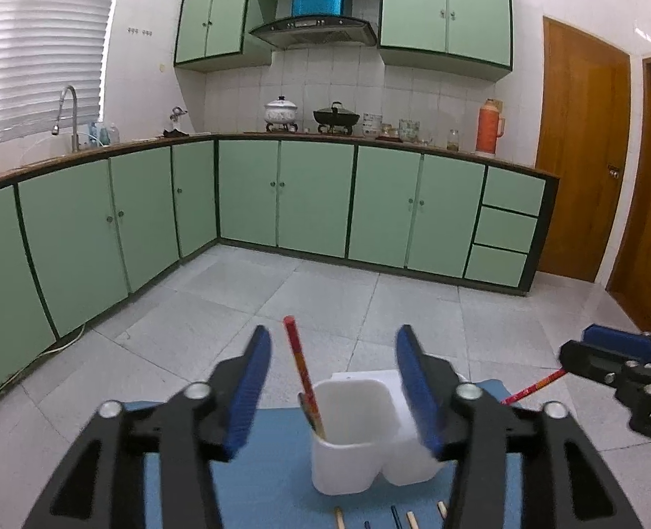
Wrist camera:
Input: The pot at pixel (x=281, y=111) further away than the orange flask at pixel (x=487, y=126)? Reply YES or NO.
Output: YES
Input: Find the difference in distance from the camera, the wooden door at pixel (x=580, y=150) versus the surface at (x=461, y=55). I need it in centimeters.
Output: 29
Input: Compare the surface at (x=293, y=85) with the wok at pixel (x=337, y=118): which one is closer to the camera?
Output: wok at pixel (x=337, y=118)
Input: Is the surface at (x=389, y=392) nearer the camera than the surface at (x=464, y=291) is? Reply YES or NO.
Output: YES
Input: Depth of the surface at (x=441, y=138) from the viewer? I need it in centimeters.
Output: 194
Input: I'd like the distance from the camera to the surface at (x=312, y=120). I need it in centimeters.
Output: 214
